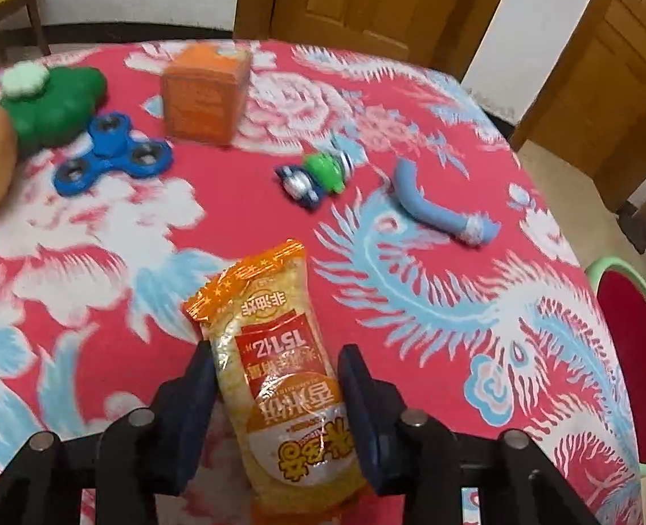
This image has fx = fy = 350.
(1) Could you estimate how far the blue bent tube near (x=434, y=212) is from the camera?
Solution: 7.6 inches
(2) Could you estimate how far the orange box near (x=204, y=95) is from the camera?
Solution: 6.5 inches
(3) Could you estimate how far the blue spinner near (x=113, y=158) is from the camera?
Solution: 6.5 inches
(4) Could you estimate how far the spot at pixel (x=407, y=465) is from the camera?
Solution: 2.7 inches
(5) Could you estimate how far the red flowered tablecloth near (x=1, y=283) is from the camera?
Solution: 4.6 inches
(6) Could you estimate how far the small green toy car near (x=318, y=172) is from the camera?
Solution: 7.2 inches
